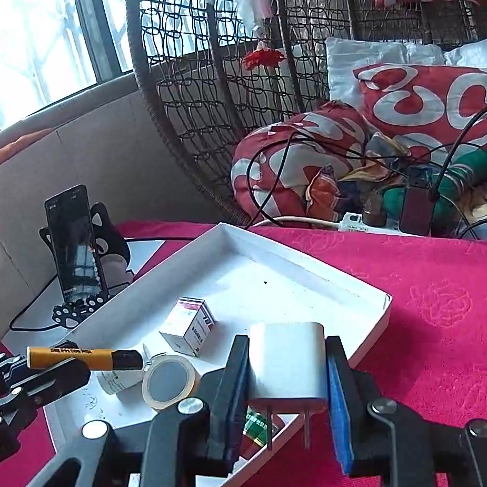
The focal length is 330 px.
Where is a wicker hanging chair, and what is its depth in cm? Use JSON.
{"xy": [396, 36], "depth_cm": 71.9}
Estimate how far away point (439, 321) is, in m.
0.274
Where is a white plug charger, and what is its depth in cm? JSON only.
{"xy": [288, 367], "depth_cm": 9.9}
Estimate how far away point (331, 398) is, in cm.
9.0
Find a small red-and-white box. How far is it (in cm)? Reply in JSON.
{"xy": [190, 325], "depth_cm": 29.5}
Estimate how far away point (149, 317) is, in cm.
36.1
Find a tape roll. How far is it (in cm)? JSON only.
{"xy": [169, 380], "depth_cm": 23.6}
